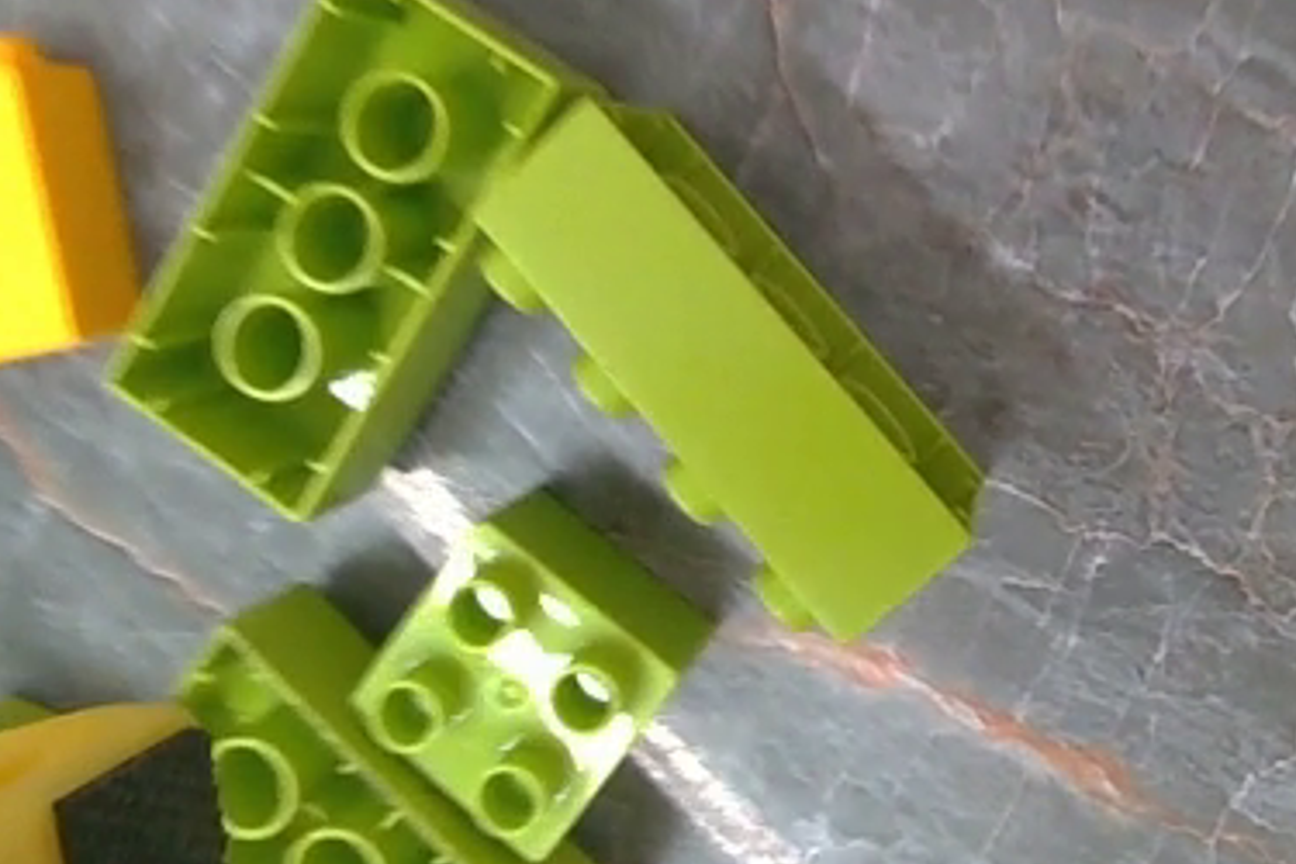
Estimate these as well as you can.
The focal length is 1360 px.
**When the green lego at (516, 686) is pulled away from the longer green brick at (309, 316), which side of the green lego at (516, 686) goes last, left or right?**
left

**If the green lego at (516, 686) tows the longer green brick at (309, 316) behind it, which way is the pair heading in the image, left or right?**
right

